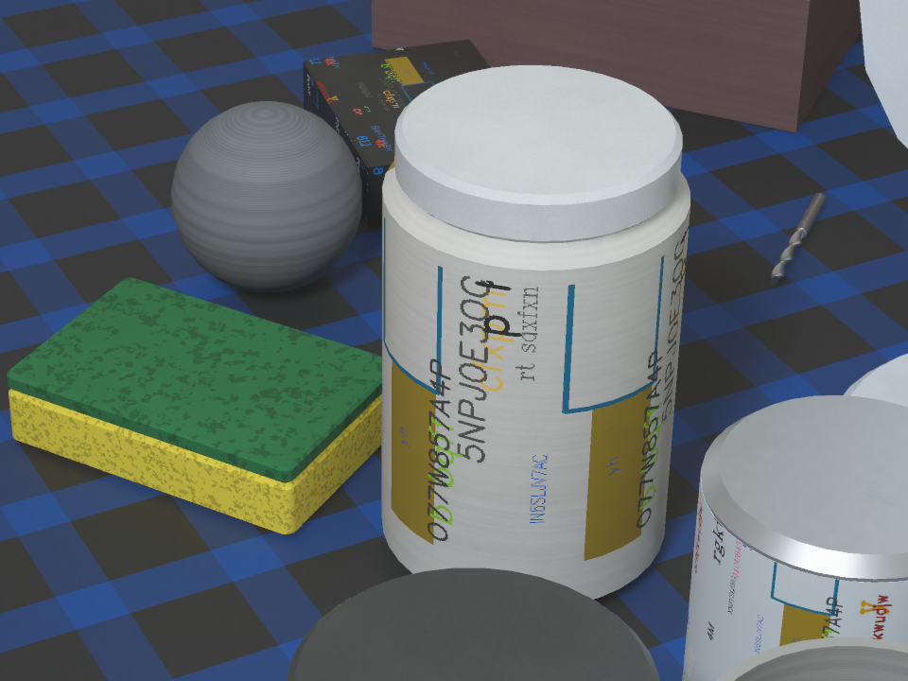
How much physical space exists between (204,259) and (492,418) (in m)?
0.20

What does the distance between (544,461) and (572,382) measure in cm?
2.7

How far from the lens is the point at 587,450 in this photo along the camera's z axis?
69.5 cm

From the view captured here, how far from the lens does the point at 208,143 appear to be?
33.24 inches

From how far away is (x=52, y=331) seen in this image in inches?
33.59

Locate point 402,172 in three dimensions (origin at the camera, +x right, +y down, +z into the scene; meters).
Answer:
(-0.014, -0.046, 0.677)

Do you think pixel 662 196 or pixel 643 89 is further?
pixel 643 89

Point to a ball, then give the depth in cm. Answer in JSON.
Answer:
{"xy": [267, 197], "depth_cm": 83.3}

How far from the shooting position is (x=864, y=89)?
1.02 meters

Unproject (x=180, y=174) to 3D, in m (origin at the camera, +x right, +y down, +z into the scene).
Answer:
(-0.094, -0.057, 0.851)

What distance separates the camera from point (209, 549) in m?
0.75

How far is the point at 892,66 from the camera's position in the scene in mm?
665

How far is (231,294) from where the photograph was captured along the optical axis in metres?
0.88

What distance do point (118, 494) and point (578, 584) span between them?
15.3cm

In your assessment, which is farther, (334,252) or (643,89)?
(643,89)

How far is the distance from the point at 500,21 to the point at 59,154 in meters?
0.19

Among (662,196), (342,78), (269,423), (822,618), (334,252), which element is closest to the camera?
(822,618)

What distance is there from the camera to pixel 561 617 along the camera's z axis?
53.4 centimetres
